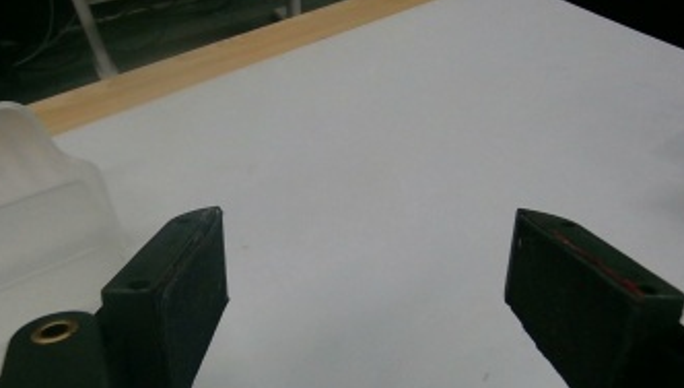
I'd like to know which is nearer the camera: the spot at (x=553, y=159) or the spot at (x=458, y=9). the spot at (x=553, y=159)
How far apart, point to point, are the spot at (x=662, y=143) and the spot at (x=322, y=275)? Use cm. Round it. 28 cm
What is the distance between the camera and the spot at (x=332, y=277)? Use cm. Round it. 26 cm
Guess how far the spot at (x=662, y=143) is from the lens. Use cm. Round it. 35 cm
